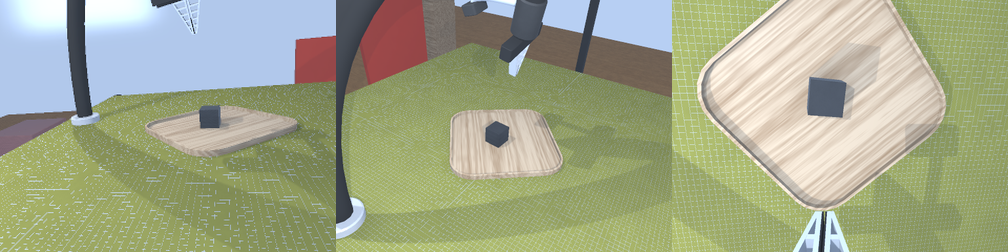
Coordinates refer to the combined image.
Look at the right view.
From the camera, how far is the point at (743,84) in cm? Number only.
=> 32.9
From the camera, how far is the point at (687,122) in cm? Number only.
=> 33.4
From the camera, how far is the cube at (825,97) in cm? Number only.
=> 30.6
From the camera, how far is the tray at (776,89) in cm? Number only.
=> 33.9
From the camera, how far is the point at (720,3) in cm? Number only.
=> 30.1
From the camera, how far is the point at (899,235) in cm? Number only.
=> 45.6
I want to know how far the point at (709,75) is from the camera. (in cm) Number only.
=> 31.9
